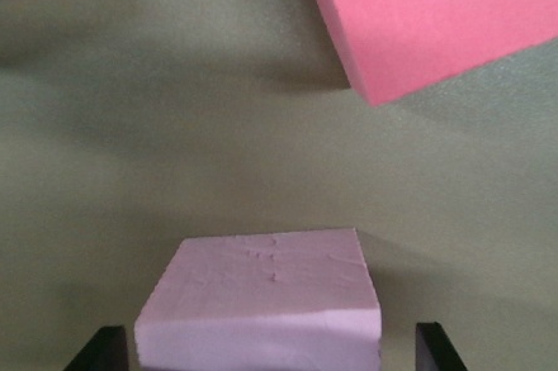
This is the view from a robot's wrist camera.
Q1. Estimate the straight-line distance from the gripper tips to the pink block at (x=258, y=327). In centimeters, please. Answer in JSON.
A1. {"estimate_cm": 5}

